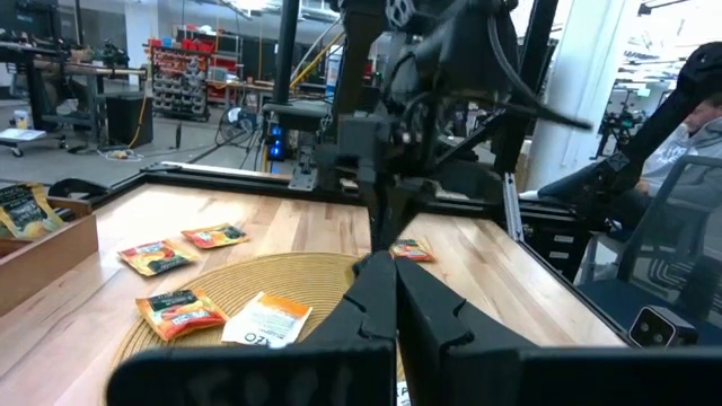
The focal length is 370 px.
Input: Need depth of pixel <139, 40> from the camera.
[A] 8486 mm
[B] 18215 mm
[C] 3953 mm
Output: C
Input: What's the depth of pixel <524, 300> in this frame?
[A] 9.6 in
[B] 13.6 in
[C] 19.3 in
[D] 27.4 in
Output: C
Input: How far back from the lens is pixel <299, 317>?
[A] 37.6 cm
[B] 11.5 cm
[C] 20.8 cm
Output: A
